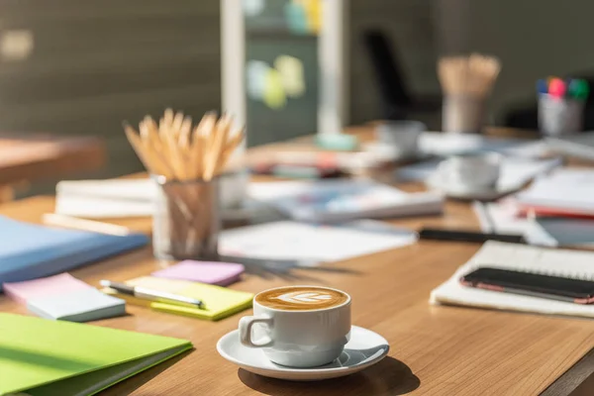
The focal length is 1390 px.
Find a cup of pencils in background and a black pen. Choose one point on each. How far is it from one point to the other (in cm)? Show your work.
Cup of pencils in background: pixel (185, 178), depth ≈ 169.2 cm
Black pen: pixel (468, 236), depth ≈ 178.5 cm
Offset across the image ≈ 36.4 cm
Depth offset = 178.5 - 169.2 = 9.3 cm
Total distance = sqrt(offset across the image^2 + depth offset^2) = sqrt(36.4^2 + 9.3^2) = 37.6 cm
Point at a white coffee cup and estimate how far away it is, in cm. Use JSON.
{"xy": [298, 328], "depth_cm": 125.7}
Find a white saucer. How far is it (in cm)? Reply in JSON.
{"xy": [344, 365], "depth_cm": 127.0}
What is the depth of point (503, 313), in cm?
146.1
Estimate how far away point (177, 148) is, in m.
1.666
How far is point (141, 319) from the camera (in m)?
1.437
